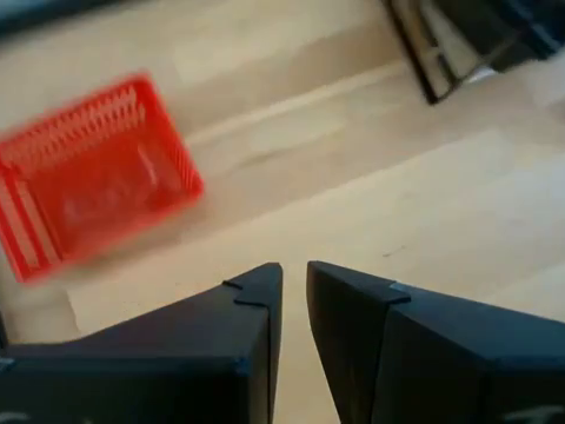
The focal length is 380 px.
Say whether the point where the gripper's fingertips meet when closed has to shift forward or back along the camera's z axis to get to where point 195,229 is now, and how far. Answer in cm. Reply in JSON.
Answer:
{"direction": "forward", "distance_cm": 22.6}

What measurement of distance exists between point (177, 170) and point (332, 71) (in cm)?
18.2

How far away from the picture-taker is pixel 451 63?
34.6 cm

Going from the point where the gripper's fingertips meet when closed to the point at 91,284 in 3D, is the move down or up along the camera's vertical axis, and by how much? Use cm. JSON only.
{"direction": "down", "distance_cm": 4.3}

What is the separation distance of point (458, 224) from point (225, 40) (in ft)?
0.938

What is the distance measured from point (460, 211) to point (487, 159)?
61 millimetres

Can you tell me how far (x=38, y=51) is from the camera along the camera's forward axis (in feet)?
1.145

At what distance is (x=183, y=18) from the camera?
0.374 metres

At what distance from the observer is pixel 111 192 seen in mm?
329

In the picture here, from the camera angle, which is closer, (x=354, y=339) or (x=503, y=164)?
(x=354, y=339)

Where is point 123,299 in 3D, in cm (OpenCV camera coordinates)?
(-13.7, 7.5, 31.6)

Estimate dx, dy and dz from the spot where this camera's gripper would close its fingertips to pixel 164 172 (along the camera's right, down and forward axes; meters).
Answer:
(-0.108, -0.055, 0.226)

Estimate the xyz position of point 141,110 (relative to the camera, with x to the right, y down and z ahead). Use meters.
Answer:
(-0.121, -0.087, 0.317)

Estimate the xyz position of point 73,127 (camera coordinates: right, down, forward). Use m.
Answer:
(-0.172, -0.069, 0.300)

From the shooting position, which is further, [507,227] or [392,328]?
[507,227]

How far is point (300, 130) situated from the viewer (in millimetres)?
366

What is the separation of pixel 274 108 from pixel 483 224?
224 mm

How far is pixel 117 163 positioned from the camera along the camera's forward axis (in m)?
0.333

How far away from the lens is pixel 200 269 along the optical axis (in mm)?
330

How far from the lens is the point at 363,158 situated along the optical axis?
0.368 m

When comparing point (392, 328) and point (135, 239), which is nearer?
point (392, 328)

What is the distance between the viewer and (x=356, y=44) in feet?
1.279

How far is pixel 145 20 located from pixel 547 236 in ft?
1.447

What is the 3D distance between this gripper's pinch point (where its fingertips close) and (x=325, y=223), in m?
0.245

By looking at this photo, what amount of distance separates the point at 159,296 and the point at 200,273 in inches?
1.57
